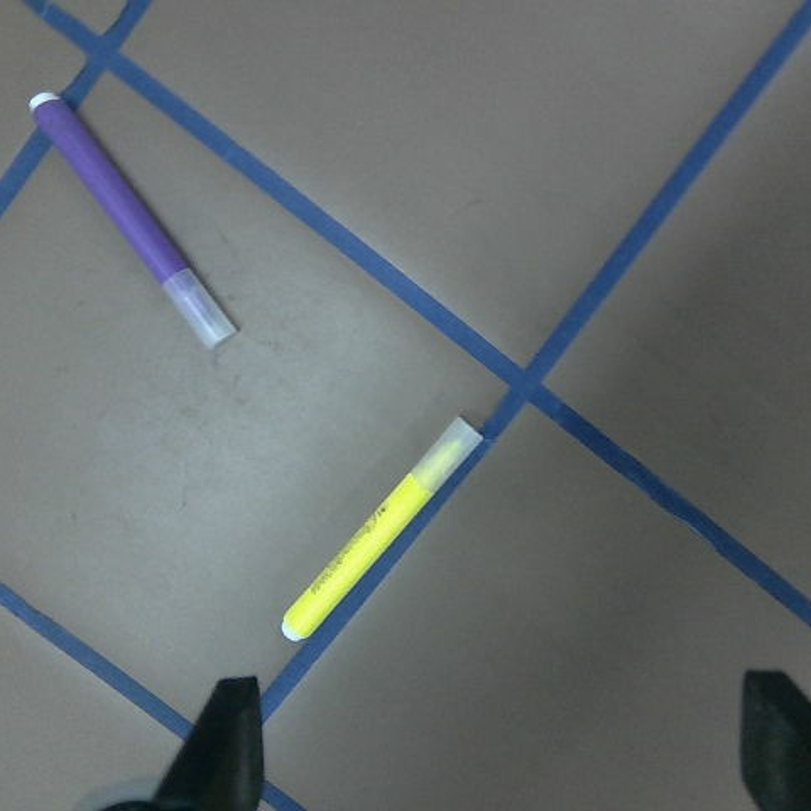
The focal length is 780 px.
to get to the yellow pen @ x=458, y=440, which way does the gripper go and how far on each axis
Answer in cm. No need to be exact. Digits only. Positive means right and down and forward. 0, -3, 18
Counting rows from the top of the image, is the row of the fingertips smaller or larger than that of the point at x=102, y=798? smaller
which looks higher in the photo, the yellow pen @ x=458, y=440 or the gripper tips the yellow pen @ x=458, y=440
